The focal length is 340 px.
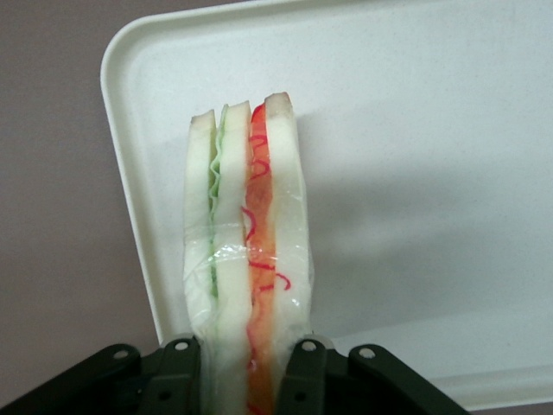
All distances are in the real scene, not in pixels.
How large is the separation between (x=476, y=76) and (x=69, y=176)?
0.829ft

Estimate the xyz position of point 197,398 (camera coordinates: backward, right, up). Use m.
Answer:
(-0.101, -0.025, -0.056)

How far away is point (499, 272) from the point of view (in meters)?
0.219

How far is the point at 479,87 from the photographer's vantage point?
0.197m

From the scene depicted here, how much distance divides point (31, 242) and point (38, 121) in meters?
0.077

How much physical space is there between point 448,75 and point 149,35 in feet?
0.565

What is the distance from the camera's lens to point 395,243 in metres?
0.214

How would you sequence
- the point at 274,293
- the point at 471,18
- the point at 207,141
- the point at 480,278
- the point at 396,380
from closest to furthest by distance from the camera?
the point at 396,380 < the point at 274,293 < the point at 207,141 < the point at 471,18 < the point at 480,278

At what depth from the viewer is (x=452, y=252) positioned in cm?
21.6

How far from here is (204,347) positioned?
0.380 feet

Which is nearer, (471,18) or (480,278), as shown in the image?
(471,18)

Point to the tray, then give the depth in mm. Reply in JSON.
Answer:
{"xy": [415, 173], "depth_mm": 206}

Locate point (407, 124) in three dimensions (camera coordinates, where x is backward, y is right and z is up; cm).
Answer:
(-20.0, 7.7, 5.2)

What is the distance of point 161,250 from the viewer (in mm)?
212

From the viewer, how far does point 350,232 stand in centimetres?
21.1

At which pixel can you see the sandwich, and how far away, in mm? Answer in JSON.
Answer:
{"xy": [246, 225], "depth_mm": 127}

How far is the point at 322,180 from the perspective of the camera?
205mm

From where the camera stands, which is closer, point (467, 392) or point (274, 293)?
point (274, 293)

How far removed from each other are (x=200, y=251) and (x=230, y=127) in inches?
2.23
